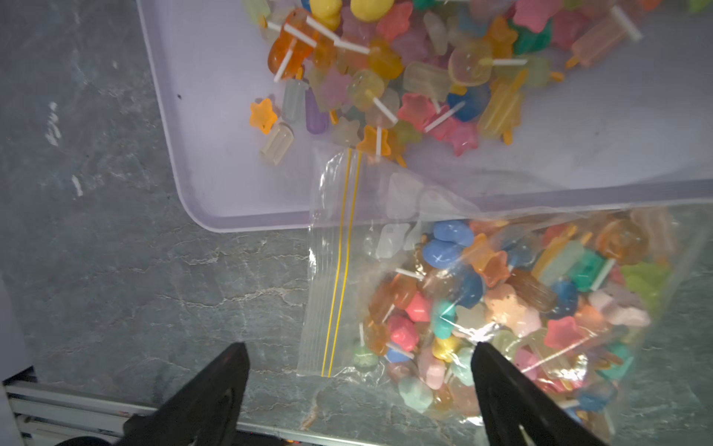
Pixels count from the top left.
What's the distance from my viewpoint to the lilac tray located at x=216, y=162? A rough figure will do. about 0.20 meters
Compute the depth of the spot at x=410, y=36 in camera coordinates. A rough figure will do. about 0.15 meters
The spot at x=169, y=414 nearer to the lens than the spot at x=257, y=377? yes
